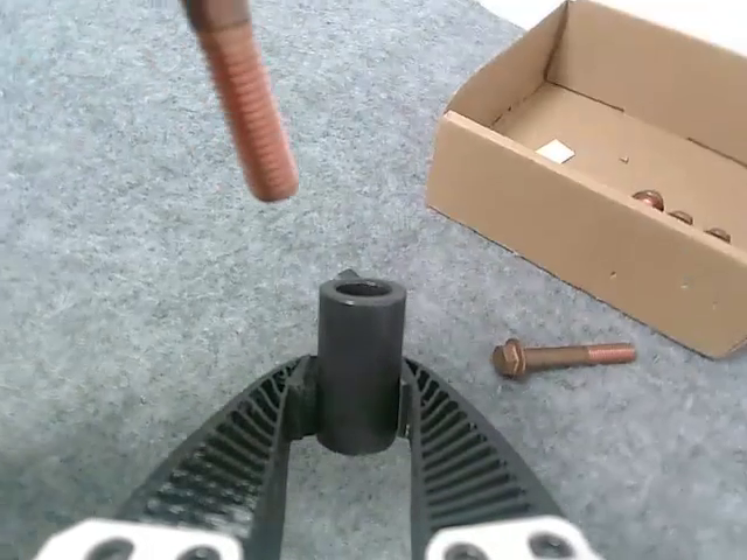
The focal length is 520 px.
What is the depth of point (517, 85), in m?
0.378
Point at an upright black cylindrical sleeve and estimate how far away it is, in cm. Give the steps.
Position in the image: (363, 338)
Edges: (352, 455), (364, 278)
Size in pixels = √((364 - 352)² + (455 - 278)²) = 177 px
Real size ≈ 4.2 cm
Depth = focal length · real size / size in pixels = 520 · 4.2 / 177 = 12.3 cm
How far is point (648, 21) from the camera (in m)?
0.361
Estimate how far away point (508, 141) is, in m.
0.270
